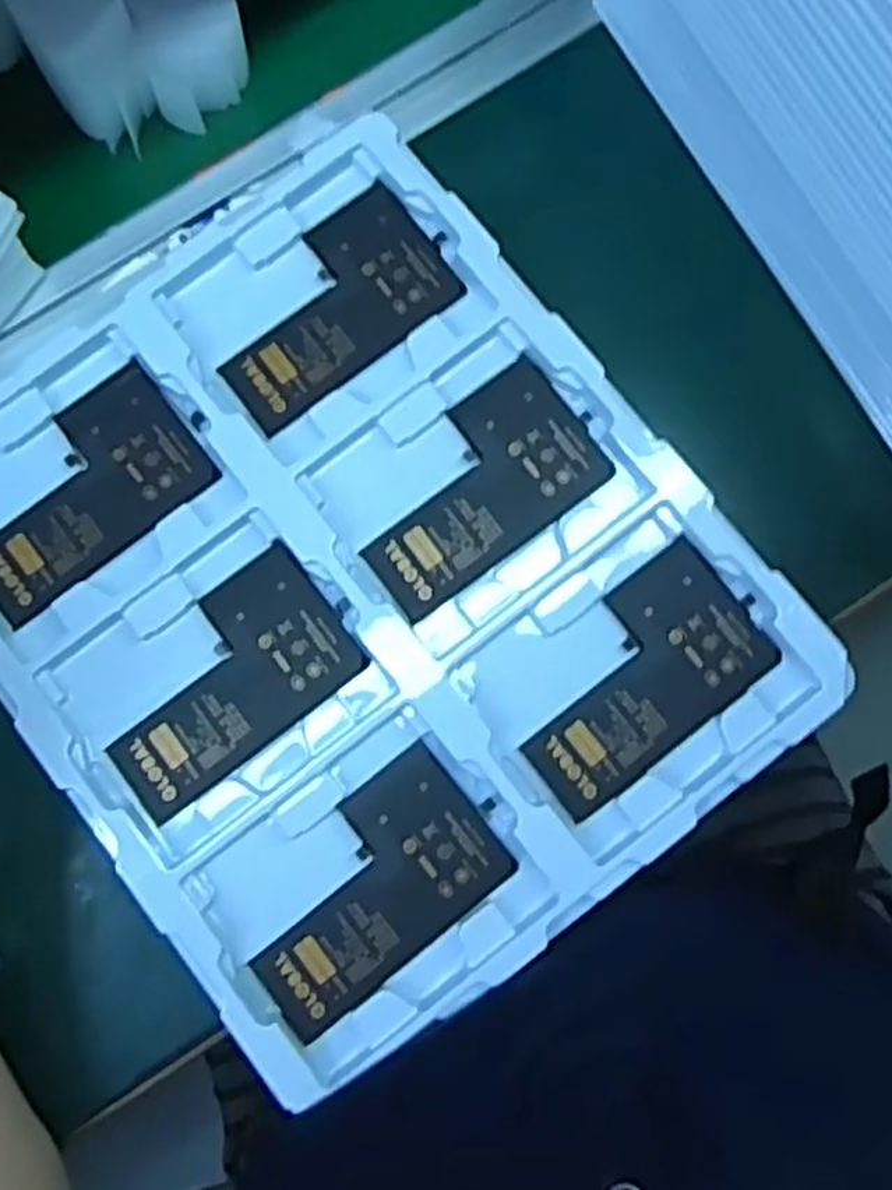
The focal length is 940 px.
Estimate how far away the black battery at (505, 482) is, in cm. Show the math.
Opposite edges: (369, 565), (575, 413)
Actual size ≈ 10.9 cm
Size in the image = √((575 − 369)² + (565 − 413)²) = 256 px
Depth = focal length × actual size / size in the image = 940 × 10.9 / 256 = 40.0 cm
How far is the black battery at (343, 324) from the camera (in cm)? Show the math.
Opposite edges: (227, 383), (425, 234)
Actual size ≈ 10.8 cm
Size in the image = √((425 − 227)² + (383 − 234)²) = 248 px
Depth = focal length × actual size / size in the image = 940 × 10.8 / 248 = 40.9 cm
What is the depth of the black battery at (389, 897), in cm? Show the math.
Opposite edges: (261, 981), (471, 801)
Actual size ≈ 11.0 cm
Size in the image = √((471 − 261)² + (981 − 801)²) = 277 px
Depth = focal length × actual size / size in the image = 940 × 11.0 / 277 = 37.3 cm
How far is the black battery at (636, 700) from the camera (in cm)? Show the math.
Opposite edges: (529, 762), (734, 595)
Actual size ≈ 10.8 cm
Size in the image = √((734 − 529)² + (762 − 595)²) = 264 px
Depth = focal length × actual size / size in the image = 940 × 10.8 / 264 = 38.5 cm
